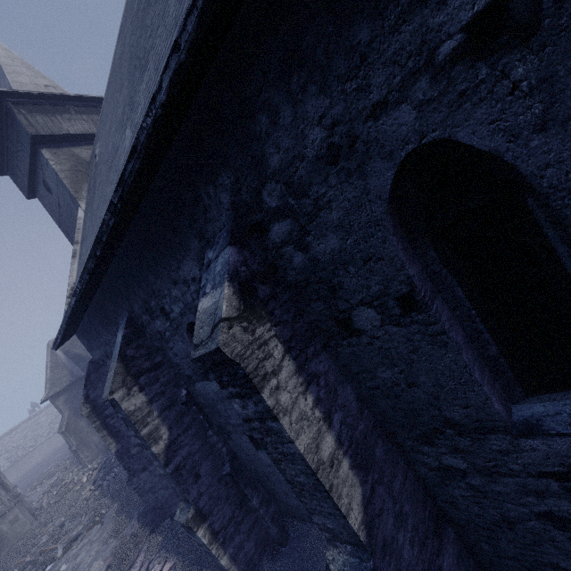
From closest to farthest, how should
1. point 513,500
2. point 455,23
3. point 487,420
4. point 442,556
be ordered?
point 455,23, point 487,420, point 513,500, point 442,556

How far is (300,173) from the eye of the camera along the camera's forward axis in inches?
106

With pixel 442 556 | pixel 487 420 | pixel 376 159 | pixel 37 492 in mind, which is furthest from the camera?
pixel 37 492

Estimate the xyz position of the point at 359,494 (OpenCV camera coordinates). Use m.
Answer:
(0.80, 2.24, 3.05)

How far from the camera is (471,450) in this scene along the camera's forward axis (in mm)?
3041

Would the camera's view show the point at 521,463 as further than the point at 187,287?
No

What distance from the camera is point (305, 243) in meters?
3.00

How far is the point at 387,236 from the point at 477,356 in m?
1.59

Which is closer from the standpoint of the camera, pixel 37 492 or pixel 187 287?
pixel 187 287

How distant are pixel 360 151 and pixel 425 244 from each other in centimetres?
106

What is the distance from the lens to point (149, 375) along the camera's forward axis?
612 cm

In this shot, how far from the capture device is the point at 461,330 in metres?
2.86

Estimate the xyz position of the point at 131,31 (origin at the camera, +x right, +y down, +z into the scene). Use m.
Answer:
(-3.23, -5.33, 6.00)

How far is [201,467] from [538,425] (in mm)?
5950

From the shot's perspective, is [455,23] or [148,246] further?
[148,246]

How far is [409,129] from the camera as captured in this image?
2.08m

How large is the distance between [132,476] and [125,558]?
87.1 inches

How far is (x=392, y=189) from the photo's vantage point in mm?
2420

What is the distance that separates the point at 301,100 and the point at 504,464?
3999mm

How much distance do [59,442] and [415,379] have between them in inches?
3241

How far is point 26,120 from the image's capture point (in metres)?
10.1

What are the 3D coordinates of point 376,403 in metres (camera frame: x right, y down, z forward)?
(1.12, 1.44, 3.48)

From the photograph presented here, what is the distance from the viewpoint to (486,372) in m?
2.86
